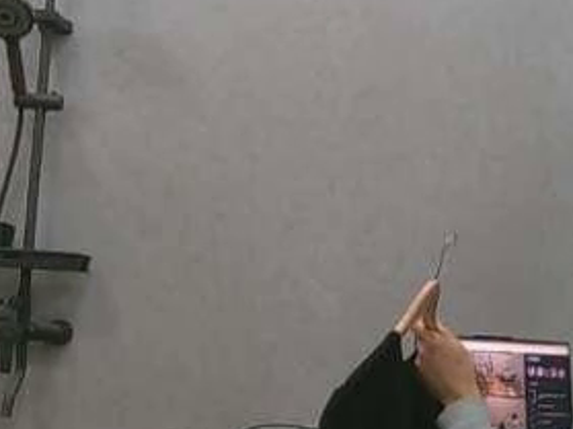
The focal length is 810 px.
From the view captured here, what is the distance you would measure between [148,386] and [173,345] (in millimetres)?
112

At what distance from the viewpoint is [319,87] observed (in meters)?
1.97

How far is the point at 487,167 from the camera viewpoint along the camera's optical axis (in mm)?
1935

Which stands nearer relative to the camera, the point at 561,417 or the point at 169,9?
the point at 561,417

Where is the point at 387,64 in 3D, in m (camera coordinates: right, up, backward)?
(0.247, 0.362, -1.973)

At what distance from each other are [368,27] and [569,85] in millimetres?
511

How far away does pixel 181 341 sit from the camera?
6.302 ft

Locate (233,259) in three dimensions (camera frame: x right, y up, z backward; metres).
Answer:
(-0.124, -0.110, -1.937)

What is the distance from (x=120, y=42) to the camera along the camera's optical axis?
200.7cm

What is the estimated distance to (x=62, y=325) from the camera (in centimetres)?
191.3

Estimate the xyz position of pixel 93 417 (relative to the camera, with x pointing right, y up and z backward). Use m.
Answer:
(-0.452, -0.480, -1.910)

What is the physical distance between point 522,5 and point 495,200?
0.49 metres

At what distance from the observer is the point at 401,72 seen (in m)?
1.97

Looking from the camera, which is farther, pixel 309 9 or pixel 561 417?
pixel 309 9

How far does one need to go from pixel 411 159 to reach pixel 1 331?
1032 millimetres

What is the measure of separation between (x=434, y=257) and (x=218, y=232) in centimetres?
51.8

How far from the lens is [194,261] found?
1941 mm

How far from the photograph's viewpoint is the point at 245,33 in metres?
2.00

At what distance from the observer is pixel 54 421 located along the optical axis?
1.91 meters

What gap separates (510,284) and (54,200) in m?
1.11
